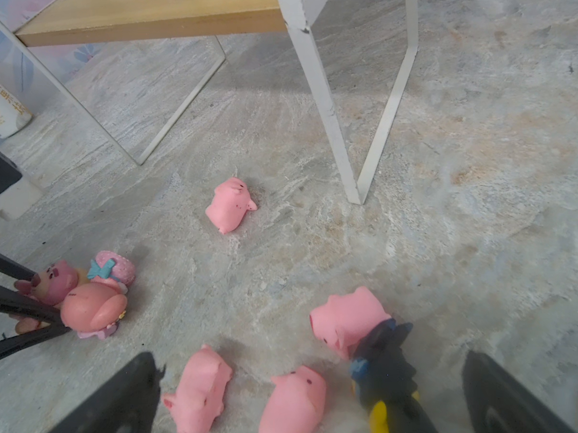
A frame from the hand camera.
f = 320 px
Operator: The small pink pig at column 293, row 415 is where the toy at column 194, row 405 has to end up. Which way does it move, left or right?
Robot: Right
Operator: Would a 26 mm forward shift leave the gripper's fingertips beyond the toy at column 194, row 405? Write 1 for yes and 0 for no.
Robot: 0
